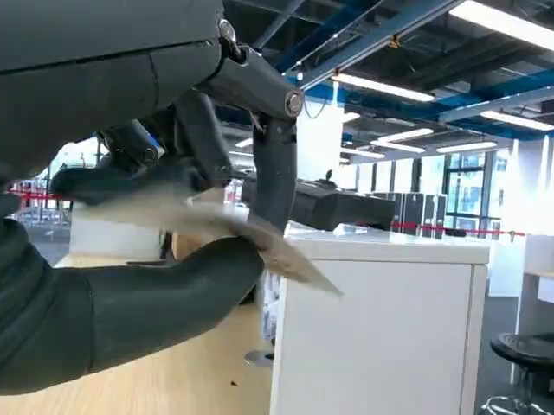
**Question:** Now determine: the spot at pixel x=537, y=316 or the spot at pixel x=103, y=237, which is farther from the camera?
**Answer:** The spot at pixel x=537, y=316 sits farther back.

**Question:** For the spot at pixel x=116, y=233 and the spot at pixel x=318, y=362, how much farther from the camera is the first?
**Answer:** 113 cm.

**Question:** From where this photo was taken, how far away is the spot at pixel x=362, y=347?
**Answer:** Somewhere near 30 cm.

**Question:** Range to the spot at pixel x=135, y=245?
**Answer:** Around 143 cm.

